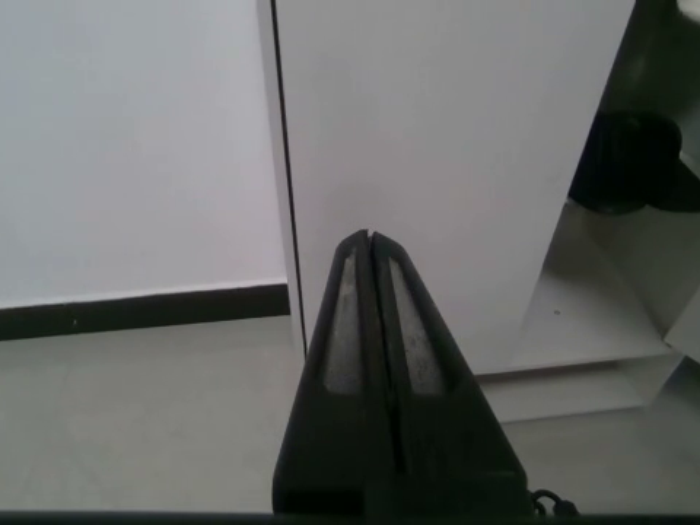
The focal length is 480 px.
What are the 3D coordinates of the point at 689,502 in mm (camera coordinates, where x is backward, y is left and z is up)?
(-641, -444, -315)

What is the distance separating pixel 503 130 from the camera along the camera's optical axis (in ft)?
1.282

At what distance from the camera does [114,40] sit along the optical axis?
0.569 m

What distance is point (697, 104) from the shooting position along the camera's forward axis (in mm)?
598

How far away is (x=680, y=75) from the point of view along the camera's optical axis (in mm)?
616

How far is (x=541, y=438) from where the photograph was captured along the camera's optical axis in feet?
2.309

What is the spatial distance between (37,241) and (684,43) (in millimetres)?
934

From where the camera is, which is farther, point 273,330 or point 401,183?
point 273,330

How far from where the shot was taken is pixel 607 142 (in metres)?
0.590

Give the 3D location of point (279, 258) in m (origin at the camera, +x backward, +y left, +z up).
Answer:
(-0.799, 0.119, 0.006)

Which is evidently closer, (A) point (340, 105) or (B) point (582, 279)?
(A) point (340, 105)

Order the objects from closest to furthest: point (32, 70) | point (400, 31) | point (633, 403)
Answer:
point (400, 31), point (32, 70), point (633, 403)

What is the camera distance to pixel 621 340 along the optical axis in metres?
0.663

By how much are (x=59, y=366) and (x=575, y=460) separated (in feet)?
2.706

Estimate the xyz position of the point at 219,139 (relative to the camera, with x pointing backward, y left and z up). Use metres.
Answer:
(-0.662, 0.182, 0.171)

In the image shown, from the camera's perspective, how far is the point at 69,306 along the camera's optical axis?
79.6 cm

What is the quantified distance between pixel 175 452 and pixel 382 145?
1.824 feet

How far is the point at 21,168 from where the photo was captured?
2.130ft

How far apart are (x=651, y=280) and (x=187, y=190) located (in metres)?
0.687

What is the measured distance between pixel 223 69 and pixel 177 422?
1.684 ft

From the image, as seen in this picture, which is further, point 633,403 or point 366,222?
point 633,403

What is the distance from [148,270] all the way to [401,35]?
0.608m

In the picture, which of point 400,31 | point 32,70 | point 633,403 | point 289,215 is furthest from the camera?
point 633,403
